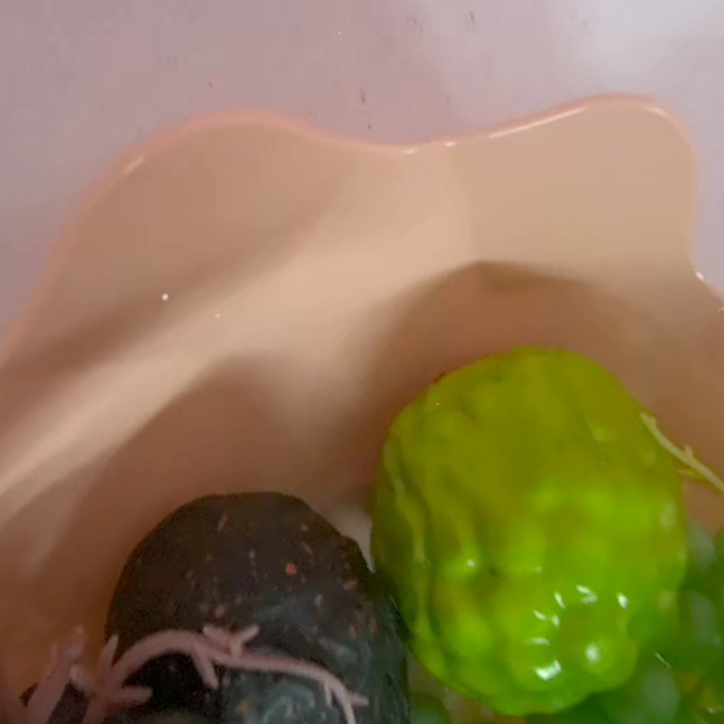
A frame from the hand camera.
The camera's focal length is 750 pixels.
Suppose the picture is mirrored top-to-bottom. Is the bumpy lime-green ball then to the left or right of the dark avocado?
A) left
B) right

B

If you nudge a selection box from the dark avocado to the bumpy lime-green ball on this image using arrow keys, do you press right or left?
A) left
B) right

B

